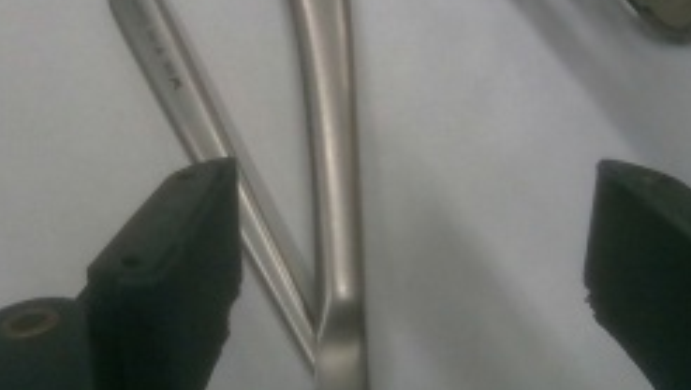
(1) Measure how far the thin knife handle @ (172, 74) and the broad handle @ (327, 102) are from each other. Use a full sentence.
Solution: Measured point to point, the thin knife handle @ (172, 74) and the broad handle @ (327, 102) are 41 mm apart.
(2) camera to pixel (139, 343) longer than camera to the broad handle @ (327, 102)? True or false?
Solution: False.
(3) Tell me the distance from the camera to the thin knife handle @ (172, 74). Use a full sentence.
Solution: Looking through the camera, the thin knife handle @ (172, 74) is about 157 mm away.
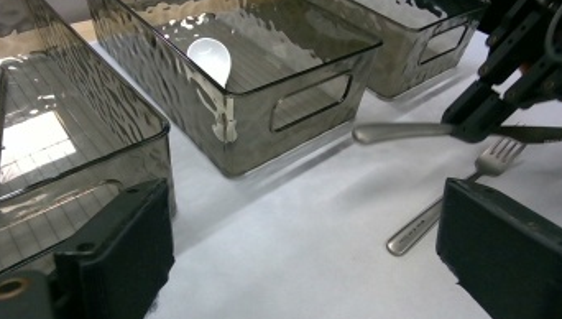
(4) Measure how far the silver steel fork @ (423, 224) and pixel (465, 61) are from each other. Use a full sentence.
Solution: Measured point to point, the silver steel fork @ (423, 224) and pixel (465, 61) are 294 mm apart.
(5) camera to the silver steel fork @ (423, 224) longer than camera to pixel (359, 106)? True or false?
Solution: False.
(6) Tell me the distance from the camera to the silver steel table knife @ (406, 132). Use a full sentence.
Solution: Looking through the camera, the silver steel table knife @ (406, 132) is about 269 mm away.
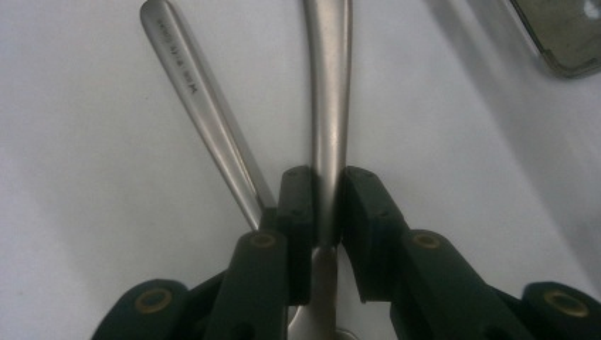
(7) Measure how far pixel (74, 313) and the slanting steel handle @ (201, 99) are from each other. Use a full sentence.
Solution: Measured point to point, pixel (74, 313) and the slanting steel handle @ (201, 99) are 92 mm apart.
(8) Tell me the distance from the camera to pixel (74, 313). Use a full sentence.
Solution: Looking through the camera, pixel (74, 313) is about 113 mm away.
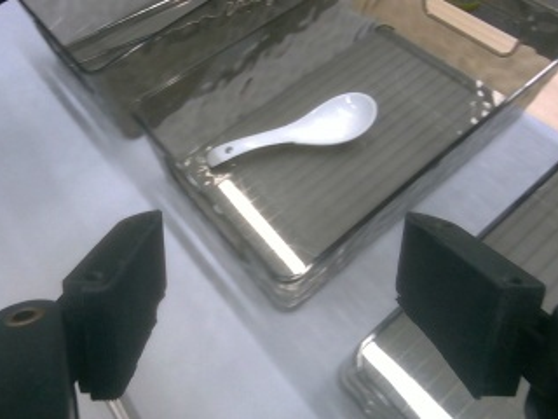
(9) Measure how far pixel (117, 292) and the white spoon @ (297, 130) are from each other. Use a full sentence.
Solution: Measured point to point, pixel (117, 292) and the white spoon @ (297, 130) are 247 mm apart.
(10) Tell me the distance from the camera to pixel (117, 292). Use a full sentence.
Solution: Looking through the camera, pixel (117, 292) is about 65 mm away.
